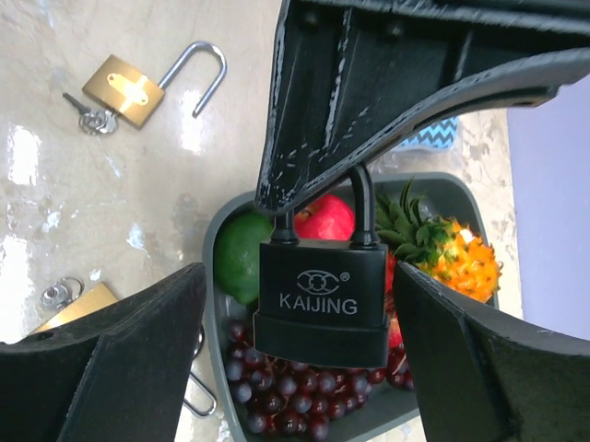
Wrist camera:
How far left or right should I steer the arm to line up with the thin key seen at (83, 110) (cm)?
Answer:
My estimate is 20 cm to the left.
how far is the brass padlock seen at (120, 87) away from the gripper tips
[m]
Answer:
0.29 m, roughly.
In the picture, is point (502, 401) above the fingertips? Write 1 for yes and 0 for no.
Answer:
0.
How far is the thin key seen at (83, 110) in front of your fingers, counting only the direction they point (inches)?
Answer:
Close to 8 in.
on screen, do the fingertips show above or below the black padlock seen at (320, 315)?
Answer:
In the frame, the fingertips are above the black padlock seen at (320, 315).
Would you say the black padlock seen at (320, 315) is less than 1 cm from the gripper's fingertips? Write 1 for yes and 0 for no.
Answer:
0
